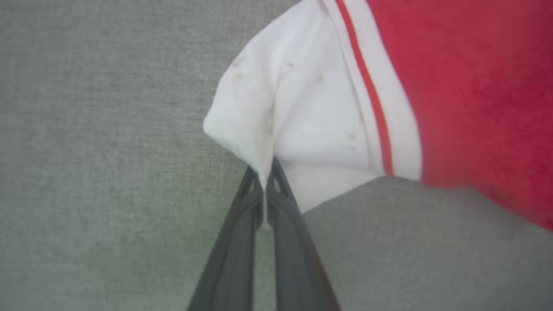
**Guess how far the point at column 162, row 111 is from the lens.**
107 mm

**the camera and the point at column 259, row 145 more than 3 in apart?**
yes

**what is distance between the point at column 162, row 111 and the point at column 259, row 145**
55 mm

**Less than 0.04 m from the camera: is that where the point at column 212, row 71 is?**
no

